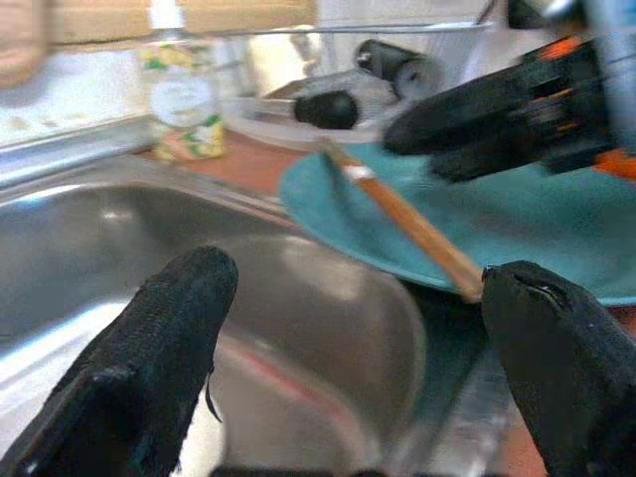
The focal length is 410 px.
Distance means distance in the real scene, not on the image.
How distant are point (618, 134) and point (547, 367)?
0.466ft

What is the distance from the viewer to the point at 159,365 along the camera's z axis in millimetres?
62

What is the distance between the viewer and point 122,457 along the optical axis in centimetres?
5.9

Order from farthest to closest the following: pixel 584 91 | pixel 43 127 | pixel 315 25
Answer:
pixel 315 25 > pixel 43 127 > pixel 584 91

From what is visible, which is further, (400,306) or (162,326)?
(400,306)

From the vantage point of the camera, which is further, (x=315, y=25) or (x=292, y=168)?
(x=315, y=25)

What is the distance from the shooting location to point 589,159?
0.600 feet

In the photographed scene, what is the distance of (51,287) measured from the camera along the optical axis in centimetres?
38.0

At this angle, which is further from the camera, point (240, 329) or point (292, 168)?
point (240, 329)

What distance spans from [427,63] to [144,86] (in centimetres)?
37.6

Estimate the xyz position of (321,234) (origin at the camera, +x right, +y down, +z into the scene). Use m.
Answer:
(0.001, -0.002, 0.193)

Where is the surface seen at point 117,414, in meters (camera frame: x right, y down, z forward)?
(-0.029, 0.026, 0.058)

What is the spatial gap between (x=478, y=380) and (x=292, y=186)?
0.148 m

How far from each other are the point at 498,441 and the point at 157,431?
0.128m

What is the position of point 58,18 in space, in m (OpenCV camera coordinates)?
(-0.277, -0.232, 0.421)

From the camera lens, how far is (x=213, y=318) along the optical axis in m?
0.085

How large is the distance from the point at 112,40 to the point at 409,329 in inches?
18.97

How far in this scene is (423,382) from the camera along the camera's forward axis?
17.1cm

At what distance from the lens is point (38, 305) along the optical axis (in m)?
0.374

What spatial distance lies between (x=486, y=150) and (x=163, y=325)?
203mm

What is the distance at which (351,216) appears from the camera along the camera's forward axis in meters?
0.246

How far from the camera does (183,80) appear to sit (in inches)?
15.83

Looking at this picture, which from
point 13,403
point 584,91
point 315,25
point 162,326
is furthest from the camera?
point 315,25
